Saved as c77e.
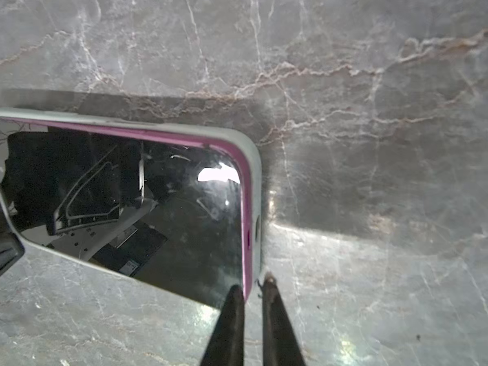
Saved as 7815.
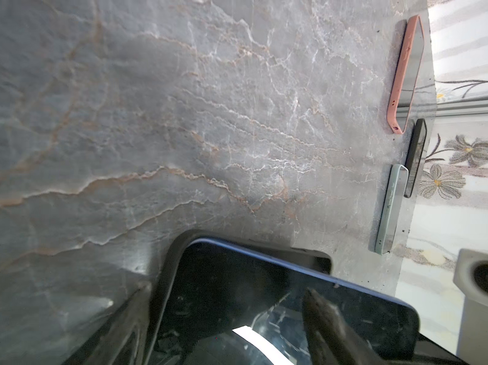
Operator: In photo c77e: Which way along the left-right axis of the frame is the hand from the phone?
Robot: right
